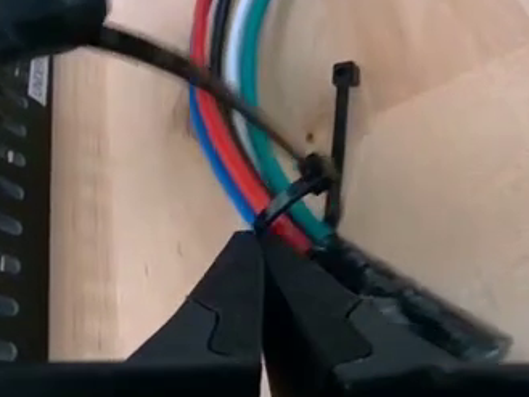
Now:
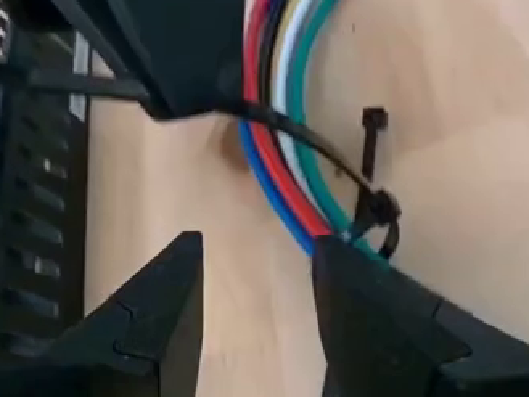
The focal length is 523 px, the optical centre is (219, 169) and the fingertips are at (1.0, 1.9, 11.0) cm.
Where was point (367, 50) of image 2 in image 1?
[336, 3]
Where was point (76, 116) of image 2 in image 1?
[35, 99]
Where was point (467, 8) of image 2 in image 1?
out of view
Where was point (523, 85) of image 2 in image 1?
[508, 24]
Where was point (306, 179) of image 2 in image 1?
[254, 148]
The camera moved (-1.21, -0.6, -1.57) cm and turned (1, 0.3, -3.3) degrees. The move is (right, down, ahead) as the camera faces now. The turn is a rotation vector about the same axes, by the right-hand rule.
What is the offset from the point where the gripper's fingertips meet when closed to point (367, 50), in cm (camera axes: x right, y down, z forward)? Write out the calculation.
In image 1: (336, 3)
Lens distortion: small
Corrected for the turn = (336, 3) rotated by (-1, -0.3, 3.3) degrees = (342, 20)
Parallax in y = 20 - 50 = -30 px
Pixels from centre = 20 - 169 = -149 px
Depth = (focal length * move down - pixels from centre * move ahead) / parallax = (523 * (-0.6) - (-149) * (-1.57)) / (-30) = (-313.8 - 233.93) / (-30) = -547.73 / (-30) = 18.3 cm
Right of the camera = (x - centre x) * depth / focal length = (367 - 219) * 18.3 / 523 = 5.2 cm
Down from the camera = (y - centre y) * depth / focal length = (50 - 169) * 18.3 / 523 = -4.2 cm
From the fingertips = (right, down, depth) - fingertips = (5.2, -4.2, 18.3) - (1.0, 1.9, 11.0) = (4.2, -6.1, 7.3) cm
Would the fingertips close on that exact spot? no
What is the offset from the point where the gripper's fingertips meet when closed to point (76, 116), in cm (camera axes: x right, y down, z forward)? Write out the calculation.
In image 1: (35, 99)
Lens distortion: small
Corrected for the turn = (35, 99) rotated by (-1, -0.3, 3.3) degrees = (36, 98)
Parallax in x = 36 - 76 = -40 px
Pixels from centre = 36 - 219 = -183 px
Depth = (focal length * move right - pixels from centre * move ahead) / parallax = (523 * (-1.21) - (-183) * (-1.57)) / (-40) = (-632.83 - 287.31) / (-40) = -920.14 / (-40) = 23.0 cm
Right of the camera = (x - centre x) * depth / focal length = (76 - 219) * 23.0 / 523 = -6.3 cm
Down from the camera = (y - centre y) * depth / focal length = (116 - 169) * 23.0 / 523 = -2.3 cm
From the fingertips = (right, down, depth) - fingertips = (-6.3, -2.3, 23.0) - (1.0, 1.9, 11.0) = (-7.3, -4.2, 12.0) cm
Would the fingertips close on that exact spot? no
